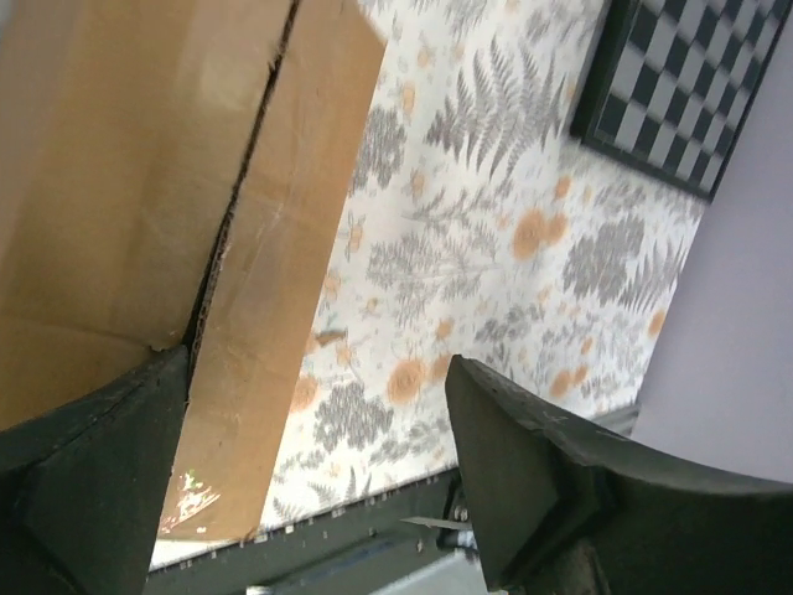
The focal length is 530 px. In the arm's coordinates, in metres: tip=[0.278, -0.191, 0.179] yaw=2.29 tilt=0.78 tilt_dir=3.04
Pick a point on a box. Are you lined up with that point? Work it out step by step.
Box: at (169, 118)
Where the gripper would land, going straight down: (265, 331)
Error right in the picture ~ -0.026 m
Error up in the picture ~ 0.066 m
Picture right, in the arm's axes = (cos(yaw), sin(yaw)) = (cos(2.29), sin(2.29)) = (-0.659, 0.752)
Picture up, in the arm's axes = (-sin(yaw), cos(yaw)) = (-0.752, -0.659)
Move = error right * picture right + error up * picture up = -0.026 * (-0.659, 0.752) + 0.066 * (-0.752, -0.659) = (-0.032, -0.063) m
Goal = tip + move = (0.278, -0.191) + (-0.032, -0.063) = (0.246, -0.254) m
Length of the move = sqrt((-0.032)**2 + (-0.063)**2) = 0.071 m
Lined up (within 0.02 m)? 0.071 >= 0.02, so no
